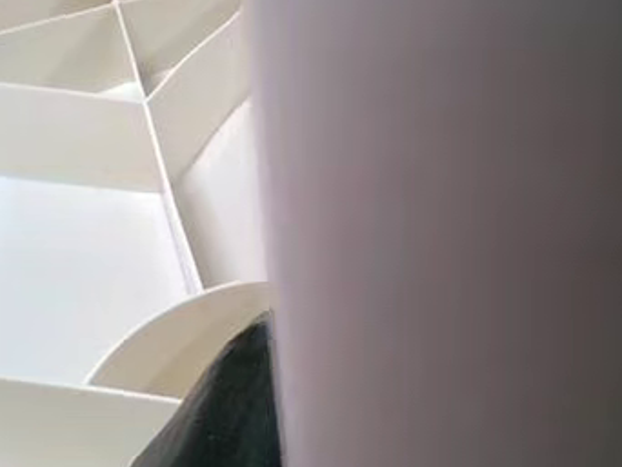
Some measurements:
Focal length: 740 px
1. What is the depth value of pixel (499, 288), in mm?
approx. 51 mm
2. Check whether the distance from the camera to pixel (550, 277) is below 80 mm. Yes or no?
yes
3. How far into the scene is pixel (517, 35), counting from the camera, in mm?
approx. 44 mm
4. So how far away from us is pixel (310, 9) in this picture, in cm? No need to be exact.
approx. 5 cm
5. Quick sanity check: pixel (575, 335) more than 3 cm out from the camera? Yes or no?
yes
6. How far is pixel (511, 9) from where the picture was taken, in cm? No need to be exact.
approx. 4 cm
